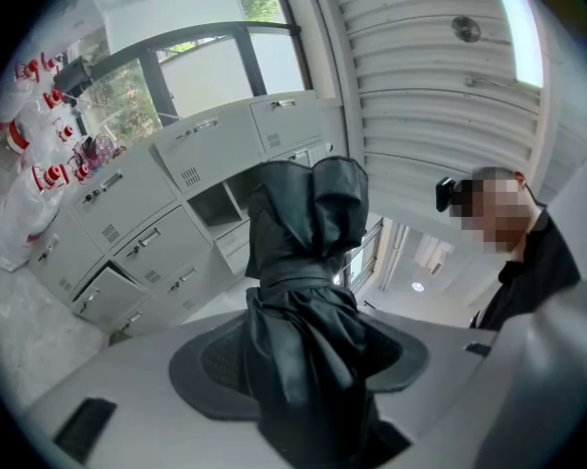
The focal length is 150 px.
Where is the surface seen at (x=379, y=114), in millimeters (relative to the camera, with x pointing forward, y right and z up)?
(1333, 962, 1391)

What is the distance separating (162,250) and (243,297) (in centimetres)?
55.5

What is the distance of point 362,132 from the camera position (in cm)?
160.9

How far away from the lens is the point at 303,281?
98mm

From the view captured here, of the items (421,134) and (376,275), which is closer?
(421,134)

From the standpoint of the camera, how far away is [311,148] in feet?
2.921

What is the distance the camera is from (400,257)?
4.504 metres

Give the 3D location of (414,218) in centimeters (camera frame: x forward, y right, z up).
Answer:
(154.1, 147.9, 21.1)

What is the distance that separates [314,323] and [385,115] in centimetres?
210.3

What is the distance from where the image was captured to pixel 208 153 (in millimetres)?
582

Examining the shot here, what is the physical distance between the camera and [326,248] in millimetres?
103

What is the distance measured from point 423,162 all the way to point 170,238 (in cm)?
225.3

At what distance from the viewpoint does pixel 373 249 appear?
4673mm

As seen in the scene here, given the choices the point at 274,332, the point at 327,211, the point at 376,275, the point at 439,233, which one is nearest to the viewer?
the point at 274,332

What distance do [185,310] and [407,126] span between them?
2.524m

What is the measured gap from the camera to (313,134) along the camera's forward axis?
86.8 cm

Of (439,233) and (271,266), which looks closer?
(271,266)

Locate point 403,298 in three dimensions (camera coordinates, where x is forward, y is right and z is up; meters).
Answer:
(4.493, 4.020, -2.352)

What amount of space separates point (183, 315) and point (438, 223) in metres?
2.489

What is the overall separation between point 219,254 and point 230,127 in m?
0.657

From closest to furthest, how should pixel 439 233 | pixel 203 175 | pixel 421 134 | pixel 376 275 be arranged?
pixel 203 175, pixel 421 134, pixel 439 233, pixel 376 275

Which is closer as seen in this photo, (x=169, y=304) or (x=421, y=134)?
(x=169, y=304)

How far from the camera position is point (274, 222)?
0.108 m
